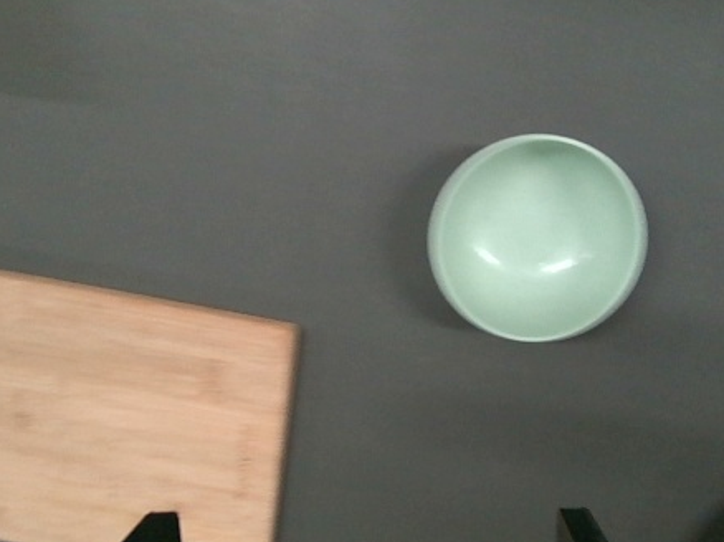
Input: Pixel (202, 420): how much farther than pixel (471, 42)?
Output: 2.8in.
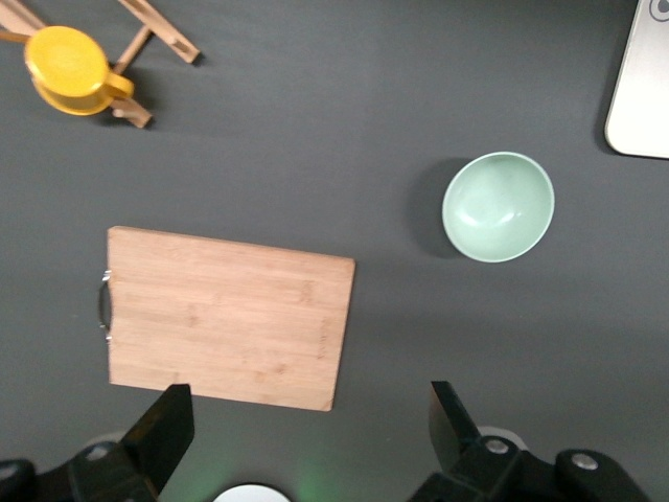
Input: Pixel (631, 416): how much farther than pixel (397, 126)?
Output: 4.4in.
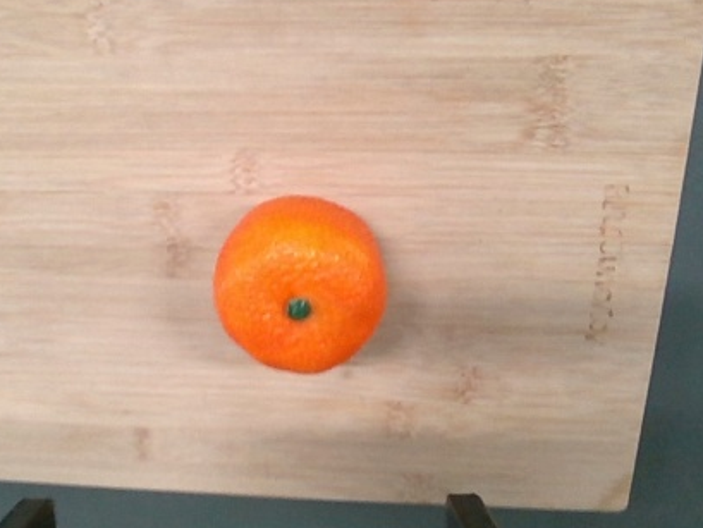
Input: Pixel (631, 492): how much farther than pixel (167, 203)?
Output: 1.8in.
